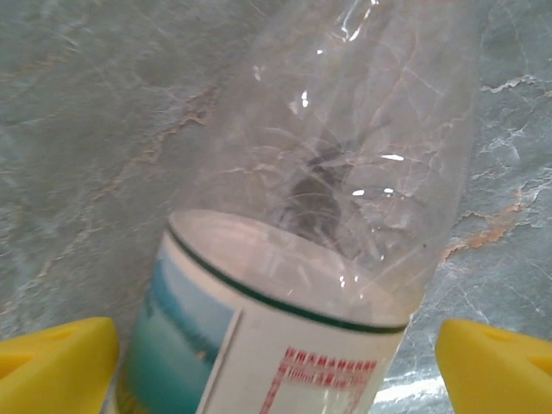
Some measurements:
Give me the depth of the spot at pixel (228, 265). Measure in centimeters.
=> around 6.5 centimetres
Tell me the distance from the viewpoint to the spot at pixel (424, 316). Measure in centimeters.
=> around 12.3 centimetres
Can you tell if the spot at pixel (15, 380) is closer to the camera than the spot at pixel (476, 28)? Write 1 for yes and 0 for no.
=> 1
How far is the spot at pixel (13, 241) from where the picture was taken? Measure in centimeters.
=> around 12.6 centimetres
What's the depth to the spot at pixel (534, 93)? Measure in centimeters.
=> around 11.0 centimetres
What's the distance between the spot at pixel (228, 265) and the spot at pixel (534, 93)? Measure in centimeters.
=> around 11.5 centimetres
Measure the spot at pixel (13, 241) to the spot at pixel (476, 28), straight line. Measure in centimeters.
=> around 17.8 centimetres
